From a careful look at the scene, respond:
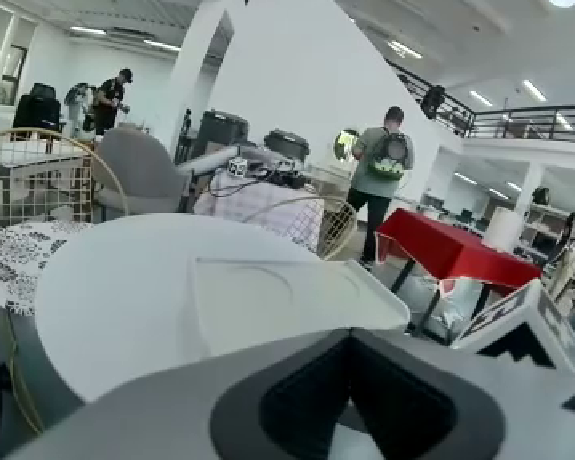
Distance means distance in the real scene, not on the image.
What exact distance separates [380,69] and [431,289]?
340.0 cm

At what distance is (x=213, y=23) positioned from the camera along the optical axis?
2.34m

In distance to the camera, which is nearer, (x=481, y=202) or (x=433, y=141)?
(x=433, y=141)

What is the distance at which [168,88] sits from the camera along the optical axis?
2.53 metres

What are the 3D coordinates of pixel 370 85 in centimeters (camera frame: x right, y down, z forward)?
(122.8, -230.6, 329.3)

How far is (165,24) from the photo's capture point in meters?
3.81

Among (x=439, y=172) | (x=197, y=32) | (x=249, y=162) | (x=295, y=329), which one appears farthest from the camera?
(x=439, y=172)

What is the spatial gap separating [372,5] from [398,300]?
7990mm

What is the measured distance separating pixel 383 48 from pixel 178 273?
340.06 inches

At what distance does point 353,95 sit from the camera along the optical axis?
3348 millimetres

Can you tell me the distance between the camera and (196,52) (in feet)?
7.96

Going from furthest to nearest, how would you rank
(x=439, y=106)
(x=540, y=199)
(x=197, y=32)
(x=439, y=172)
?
(x=439, y=172)
(x=439, y=106)
(x=540, y=199)
(x=197, y=32)

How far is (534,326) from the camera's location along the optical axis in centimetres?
8.3

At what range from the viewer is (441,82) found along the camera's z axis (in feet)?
19.44

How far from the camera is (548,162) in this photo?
265.2 cm

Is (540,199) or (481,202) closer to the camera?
(540,199)

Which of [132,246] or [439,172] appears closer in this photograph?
[132,246]

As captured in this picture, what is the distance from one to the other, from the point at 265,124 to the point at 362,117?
1.53 meters

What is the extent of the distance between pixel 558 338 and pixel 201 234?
22.08 inches

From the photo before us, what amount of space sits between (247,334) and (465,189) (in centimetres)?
764.3

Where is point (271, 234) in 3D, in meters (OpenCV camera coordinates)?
(-0.041, 0.012, 0.622)

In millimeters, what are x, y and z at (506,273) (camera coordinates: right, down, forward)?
(1082, 245, 896)

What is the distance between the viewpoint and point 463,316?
5.898ft
